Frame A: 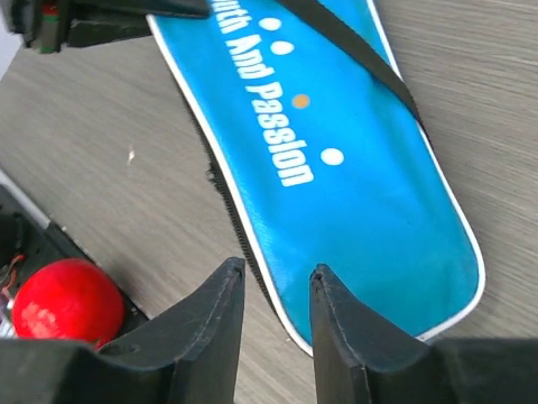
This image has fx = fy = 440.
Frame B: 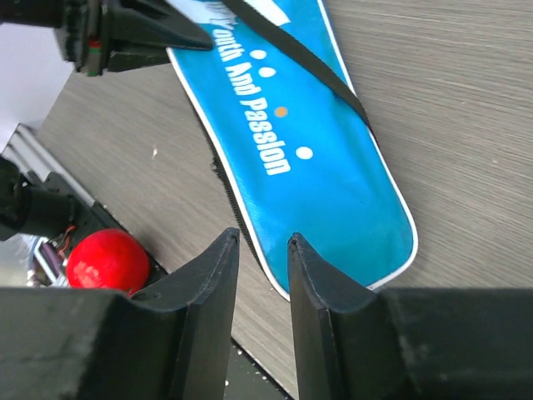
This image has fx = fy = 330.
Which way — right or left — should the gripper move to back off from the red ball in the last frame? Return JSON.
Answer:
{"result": "right"}
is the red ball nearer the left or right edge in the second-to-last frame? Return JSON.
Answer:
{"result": "left"}
